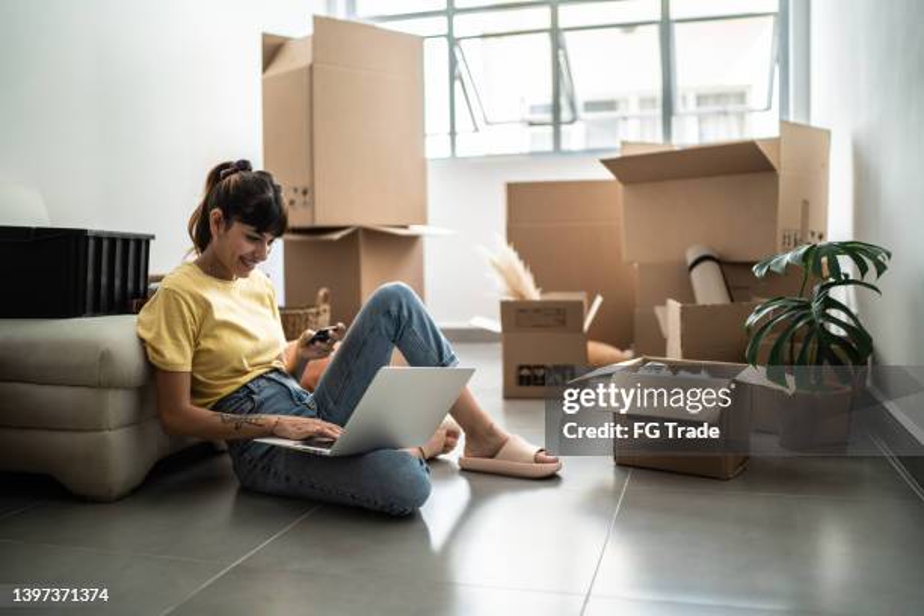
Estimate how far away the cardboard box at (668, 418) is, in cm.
195.4
